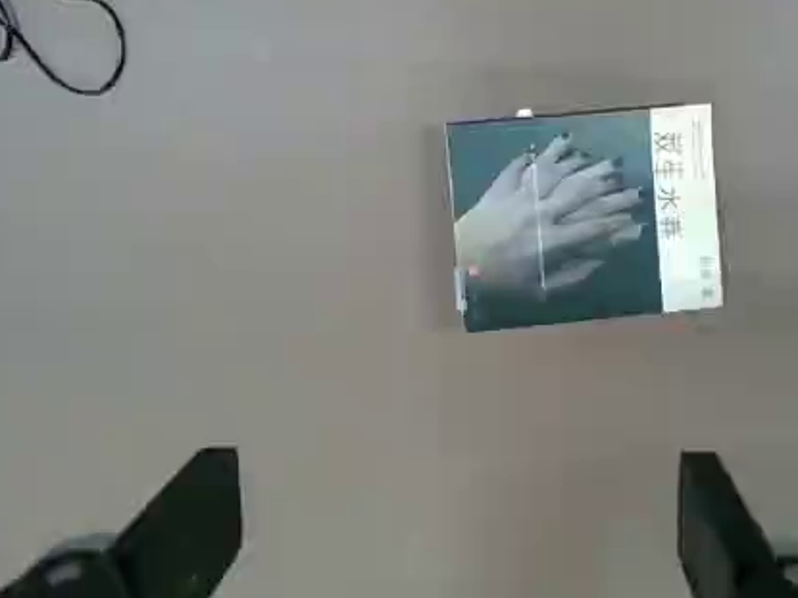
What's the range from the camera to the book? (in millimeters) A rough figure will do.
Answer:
roughly 587mm
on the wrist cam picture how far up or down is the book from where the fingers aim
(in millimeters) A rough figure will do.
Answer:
up 3mm
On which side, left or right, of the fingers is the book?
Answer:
right
